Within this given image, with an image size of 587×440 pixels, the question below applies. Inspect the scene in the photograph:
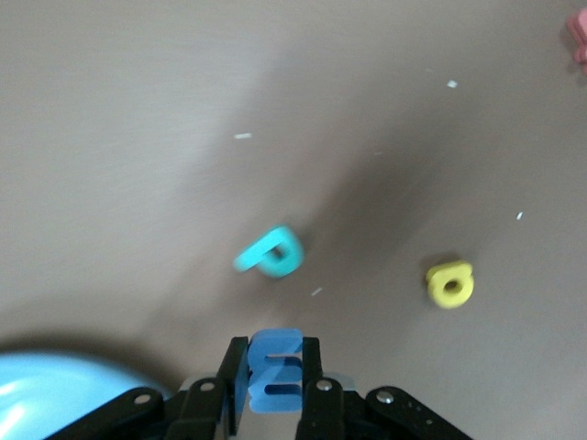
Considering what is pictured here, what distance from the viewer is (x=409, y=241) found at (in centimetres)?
20.6

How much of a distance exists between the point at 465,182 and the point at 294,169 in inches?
3.85

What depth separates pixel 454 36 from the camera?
0.18 metres

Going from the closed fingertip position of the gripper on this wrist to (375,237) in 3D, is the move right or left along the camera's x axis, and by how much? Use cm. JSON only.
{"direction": "right", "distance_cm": 5.6}

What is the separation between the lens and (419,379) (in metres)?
0.23

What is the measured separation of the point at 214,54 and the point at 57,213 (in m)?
0.12

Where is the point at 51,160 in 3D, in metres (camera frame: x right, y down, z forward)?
(-0.125, -0.032, 0.180)

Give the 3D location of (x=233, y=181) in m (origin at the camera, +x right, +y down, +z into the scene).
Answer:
(-0.034, -0.023, 0.190)

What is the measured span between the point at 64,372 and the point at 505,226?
25.4cm

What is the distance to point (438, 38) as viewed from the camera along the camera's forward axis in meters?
0.18

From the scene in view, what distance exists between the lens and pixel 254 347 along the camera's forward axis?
0.15 metres

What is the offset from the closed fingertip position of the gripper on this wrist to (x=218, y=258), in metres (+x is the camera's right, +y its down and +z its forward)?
(-0.033, -0.043, 0.034)

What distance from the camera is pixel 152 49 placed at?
173 mm

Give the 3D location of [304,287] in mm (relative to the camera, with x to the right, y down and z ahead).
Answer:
(4, 37, 206)

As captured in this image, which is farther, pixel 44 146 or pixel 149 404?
pixel 44 146

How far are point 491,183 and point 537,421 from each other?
0.17m

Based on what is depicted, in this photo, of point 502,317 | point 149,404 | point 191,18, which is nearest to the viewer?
point 149,404

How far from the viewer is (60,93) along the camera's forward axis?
0.568ft

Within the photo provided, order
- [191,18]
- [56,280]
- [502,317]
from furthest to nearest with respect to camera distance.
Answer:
[502,317], [56,280], [191,18]

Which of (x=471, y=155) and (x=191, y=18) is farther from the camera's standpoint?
(x=471, y=155)

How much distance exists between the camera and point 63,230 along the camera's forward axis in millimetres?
187

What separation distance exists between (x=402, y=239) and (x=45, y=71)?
0.667 ft

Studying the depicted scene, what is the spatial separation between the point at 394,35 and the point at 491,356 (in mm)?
203

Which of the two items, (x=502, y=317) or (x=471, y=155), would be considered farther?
(x=502, y=317)

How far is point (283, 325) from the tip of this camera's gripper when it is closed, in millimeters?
46

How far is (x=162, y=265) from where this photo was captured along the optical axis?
0.642 feet

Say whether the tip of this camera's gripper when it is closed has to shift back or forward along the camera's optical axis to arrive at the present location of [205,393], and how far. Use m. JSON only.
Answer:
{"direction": "back", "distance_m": 0.051}
